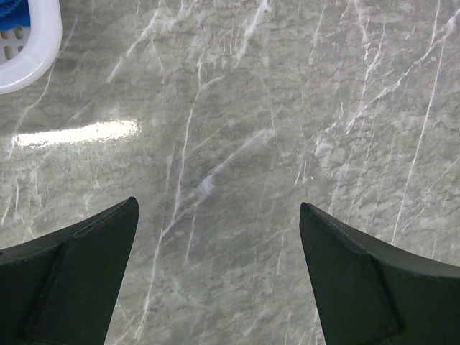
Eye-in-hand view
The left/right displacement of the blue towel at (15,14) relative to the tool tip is 15.2 centimeters left.
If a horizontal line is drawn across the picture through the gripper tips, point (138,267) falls below it.
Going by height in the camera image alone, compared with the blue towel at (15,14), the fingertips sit lower.
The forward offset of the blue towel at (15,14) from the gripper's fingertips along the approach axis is 13.6 centimeters.
